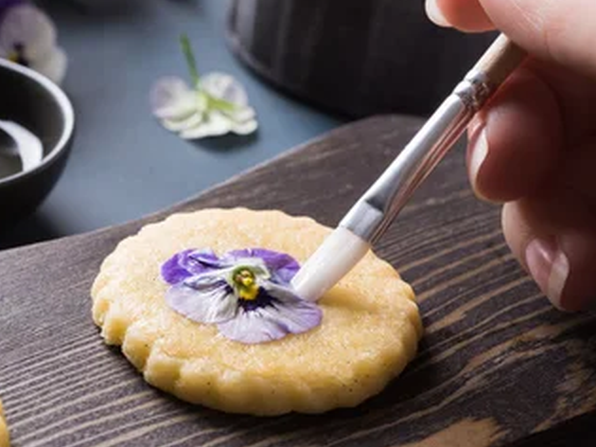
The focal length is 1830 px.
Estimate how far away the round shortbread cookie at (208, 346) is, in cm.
38.4
